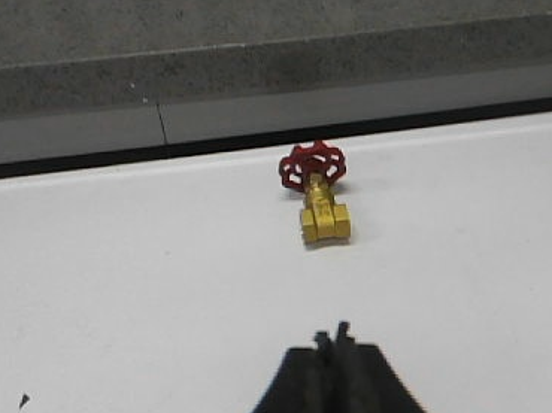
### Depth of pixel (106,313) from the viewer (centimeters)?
49.0 cm

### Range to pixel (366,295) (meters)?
0.481 m

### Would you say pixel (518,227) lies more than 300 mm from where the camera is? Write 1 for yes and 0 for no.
1

